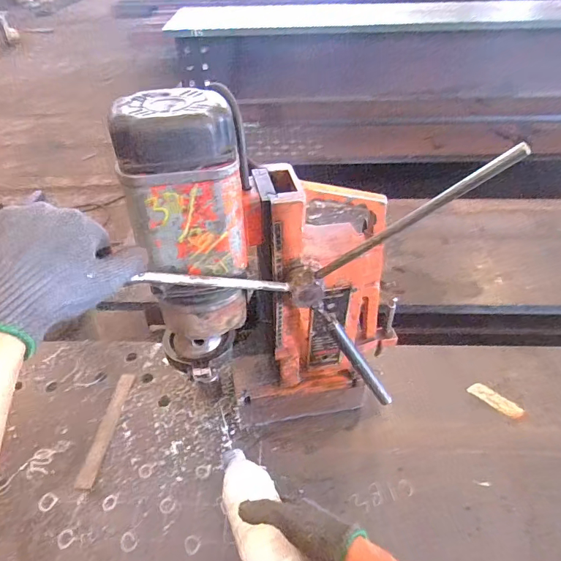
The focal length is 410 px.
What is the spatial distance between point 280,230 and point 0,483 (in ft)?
2.196

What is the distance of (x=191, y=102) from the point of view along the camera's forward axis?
0.459m

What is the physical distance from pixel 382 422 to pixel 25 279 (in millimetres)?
707

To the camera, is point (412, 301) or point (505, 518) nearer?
point (505, 518)

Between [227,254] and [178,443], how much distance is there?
0.422m

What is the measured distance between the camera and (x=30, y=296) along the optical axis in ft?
0.913

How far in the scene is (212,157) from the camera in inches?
17.88

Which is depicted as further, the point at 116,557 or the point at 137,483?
the point at 137,483

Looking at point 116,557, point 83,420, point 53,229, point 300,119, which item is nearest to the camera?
point 53,229

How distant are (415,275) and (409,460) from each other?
20.80 inches

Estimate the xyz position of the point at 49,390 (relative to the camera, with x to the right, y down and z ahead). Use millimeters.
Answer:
(-474, 226, 842)

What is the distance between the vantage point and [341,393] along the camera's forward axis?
2.662 ft

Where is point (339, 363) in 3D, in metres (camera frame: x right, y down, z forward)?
(0.108, 0.152, 0.758)

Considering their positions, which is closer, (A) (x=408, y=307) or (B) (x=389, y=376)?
(B) (x=389, y=376)

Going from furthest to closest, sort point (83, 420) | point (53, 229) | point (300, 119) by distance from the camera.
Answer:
point (300, 119)
point (83, 420)
point (53, 229)

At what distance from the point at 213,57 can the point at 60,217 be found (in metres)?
1.885

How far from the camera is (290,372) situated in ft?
2.389

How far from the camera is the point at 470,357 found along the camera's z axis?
926 mm

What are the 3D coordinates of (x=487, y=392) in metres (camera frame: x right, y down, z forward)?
(0.428, 0.231, 0.864)

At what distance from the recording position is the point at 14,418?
0.806 m

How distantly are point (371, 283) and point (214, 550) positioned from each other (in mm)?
494

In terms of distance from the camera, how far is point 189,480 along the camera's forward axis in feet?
2.335

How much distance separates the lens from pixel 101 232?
0.351 metres
